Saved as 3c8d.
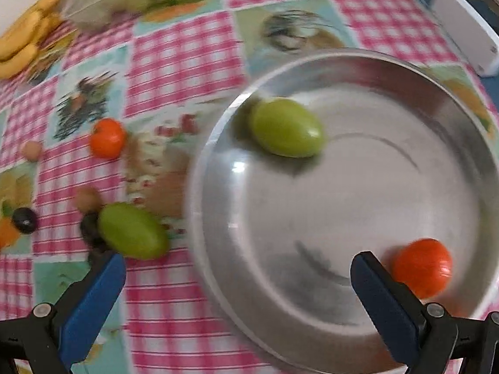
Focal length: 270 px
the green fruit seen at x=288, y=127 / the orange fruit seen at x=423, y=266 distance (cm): 12.5
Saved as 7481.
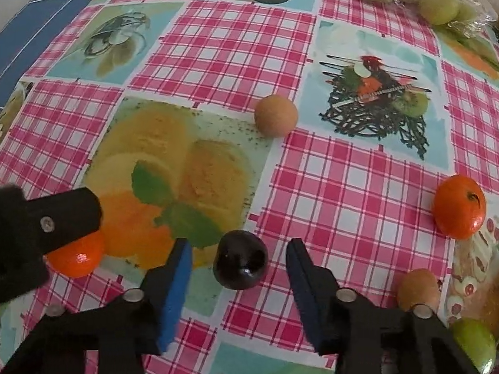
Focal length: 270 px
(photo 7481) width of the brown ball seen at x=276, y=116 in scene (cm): 2.6
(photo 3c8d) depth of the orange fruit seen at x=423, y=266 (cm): 12.2
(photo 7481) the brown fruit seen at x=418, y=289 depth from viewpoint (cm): 10.2
